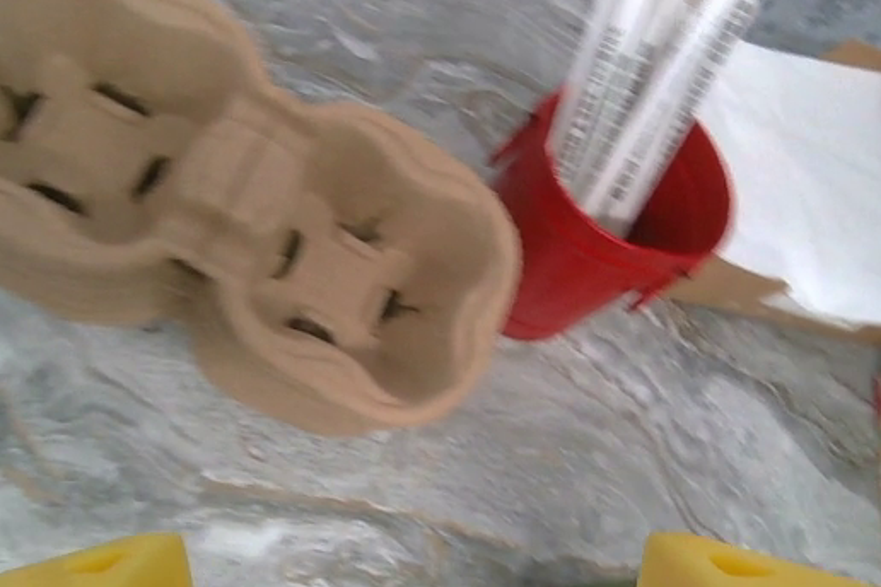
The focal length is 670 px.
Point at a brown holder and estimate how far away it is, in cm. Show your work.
Pixel: (82, 125)
Endpoints: (109, 323), (258, 57)
Apparent size = √((258 - 109)² + (323 - 57)²) = 305 px
Physical size ≈ 11.7 cm
Distance = focal length · physical size / apparent size = 670 · 11.7 / 305 = 25.7 cm
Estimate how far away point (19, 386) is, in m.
0.292
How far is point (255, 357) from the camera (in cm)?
21.5
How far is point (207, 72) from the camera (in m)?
0.233
